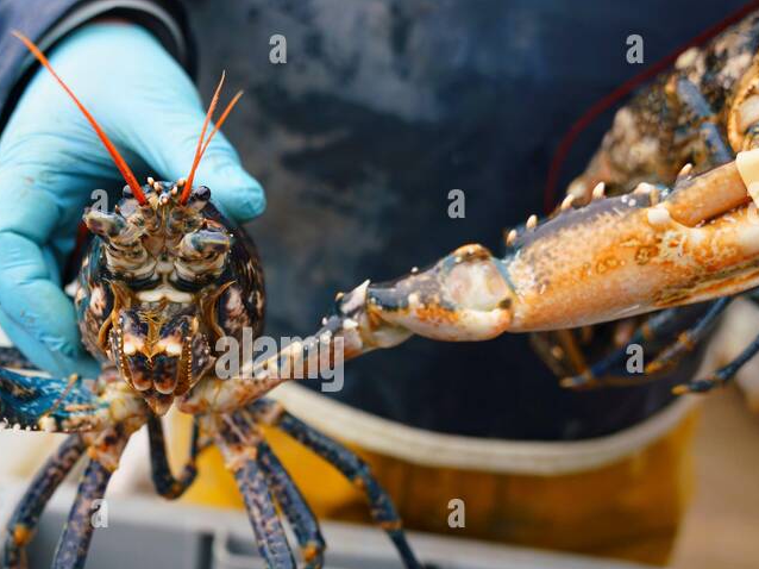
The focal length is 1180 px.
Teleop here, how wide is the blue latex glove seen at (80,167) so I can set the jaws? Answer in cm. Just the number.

9.1

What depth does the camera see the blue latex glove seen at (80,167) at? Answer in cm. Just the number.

42.7

